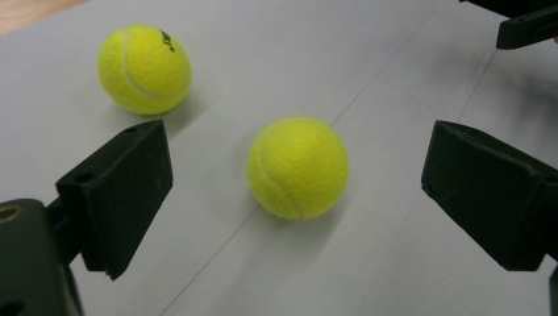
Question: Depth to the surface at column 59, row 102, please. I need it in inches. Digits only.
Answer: 9.3

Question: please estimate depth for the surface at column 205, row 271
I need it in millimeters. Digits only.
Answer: 179

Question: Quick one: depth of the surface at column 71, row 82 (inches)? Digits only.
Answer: 9.8

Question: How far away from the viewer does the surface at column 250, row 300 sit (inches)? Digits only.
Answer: 6.8

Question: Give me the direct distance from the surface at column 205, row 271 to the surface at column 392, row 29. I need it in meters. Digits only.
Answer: 0.348

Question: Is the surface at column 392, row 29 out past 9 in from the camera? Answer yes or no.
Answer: Yes.

